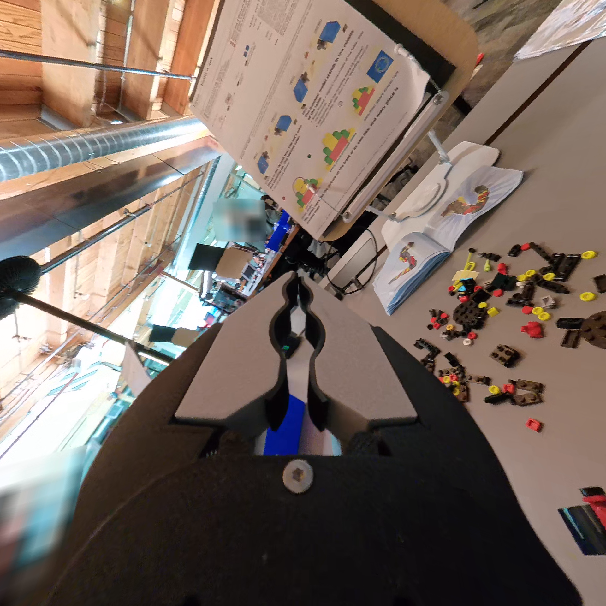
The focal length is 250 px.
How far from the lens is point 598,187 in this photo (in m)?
0.253

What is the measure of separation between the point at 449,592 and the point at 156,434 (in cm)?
6.2

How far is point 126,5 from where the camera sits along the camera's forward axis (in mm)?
2931

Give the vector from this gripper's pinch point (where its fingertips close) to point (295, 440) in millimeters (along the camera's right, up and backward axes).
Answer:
(-14, -277, -331)

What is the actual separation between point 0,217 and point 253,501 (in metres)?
3.287

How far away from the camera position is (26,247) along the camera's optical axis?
205.9 cm

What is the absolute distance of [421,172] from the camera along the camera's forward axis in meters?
0.600

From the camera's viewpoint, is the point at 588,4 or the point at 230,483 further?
the point at 588,4

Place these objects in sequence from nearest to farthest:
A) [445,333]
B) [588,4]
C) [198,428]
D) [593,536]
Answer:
[198,428], [593,536], [445,333], [588,4]

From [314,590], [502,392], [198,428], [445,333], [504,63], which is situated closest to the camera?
[314,590]

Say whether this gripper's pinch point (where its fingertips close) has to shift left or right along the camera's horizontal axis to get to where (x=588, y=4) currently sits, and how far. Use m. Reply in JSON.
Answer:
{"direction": "right", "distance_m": 0.437}

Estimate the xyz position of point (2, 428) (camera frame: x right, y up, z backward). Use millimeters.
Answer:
(-5052, -2111, -4268)

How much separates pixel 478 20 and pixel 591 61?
4.022m

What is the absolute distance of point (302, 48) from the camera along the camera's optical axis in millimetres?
404

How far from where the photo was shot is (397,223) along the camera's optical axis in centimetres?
57.2

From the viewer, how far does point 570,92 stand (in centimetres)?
34.0

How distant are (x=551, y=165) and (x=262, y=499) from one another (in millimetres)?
457

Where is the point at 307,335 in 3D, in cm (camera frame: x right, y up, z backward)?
(0.2, -1.4, -10.9)

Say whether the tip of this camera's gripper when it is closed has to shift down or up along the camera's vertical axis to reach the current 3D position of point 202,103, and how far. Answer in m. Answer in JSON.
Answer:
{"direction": "up", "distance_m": 0.417}

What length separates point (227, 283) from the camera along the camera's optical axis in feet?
7.992

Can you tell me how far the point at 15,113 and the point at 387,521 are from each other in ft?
13.694

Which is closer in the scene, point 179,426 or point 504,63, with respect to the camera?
point 179,426

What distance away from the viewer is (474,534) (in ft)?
0.141

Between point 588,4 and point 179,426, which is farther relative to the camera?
point 588,4

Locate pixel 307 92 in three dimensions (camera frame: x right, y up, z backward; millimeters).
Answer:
(8, 346, -417)

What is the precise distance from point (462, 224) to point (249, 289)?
210.3 centimetres

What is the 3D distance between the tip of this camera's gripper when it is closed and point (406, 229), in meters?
0.451
